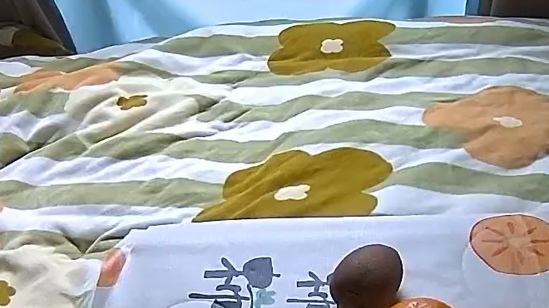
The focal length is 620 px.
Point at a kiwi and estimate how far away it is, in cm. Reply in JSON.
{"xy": [364, 284], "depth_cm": 44.3}
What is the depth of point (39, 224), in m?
0.897
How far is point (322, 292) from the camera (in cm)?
47.9
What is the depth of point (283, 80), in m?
1.214
